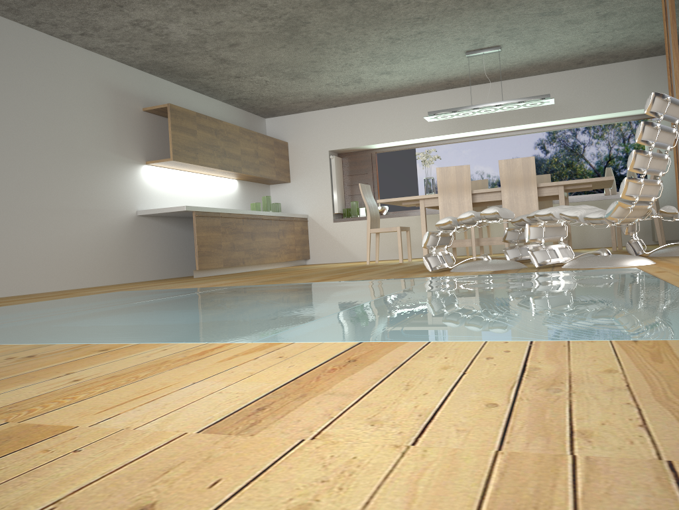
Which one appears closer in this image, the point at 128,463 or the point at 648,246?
the point at 128,463

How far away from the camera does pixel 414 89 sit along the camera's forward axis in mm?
8551

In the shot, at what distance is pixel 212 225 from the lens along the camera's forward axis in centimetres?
689

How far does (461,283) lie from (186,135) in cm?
491

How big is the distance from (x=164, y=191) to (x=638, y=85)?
6268 millimetres

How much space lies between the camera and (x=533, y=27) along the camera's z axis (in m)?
6.32

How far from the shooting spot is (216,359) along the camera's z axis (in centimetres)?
125

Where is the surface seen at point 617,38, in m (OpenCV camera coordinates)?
(3.25, -2.32, 6.88)

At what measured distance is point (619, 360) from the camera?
3.22ft

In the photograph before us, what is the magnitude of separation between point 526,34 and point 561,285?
15.9ft

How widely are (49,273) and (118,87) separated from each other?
2.26 m

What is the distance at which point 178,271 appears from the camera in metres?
7.25

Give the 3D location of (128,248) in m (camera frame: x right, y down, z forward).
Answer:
(-2.32, 0.12, 6.47)

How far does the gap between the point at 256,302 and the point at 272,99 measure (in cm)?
634

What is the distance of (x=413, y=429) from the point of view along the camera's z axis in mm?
690

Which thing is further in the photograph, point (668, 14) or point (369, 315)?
point (668, 14)

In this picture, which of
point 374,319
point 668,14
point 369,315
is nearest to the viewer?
point 374,319

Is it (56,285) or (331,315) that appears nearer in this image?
(331,315)

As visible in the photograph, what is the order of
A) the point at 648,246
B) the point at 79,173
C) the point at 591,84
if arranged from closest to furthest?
the point at 79,173
the point at 648,246
the point at 591,84

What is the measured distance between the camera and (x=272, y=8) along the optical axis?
5.37 meters

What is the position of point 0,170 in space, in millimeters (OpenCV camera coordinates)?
(-2910, -575, 5053)

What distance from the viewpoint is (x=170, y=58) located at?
6.53 metres

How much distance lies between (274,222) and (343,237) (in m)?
1.34
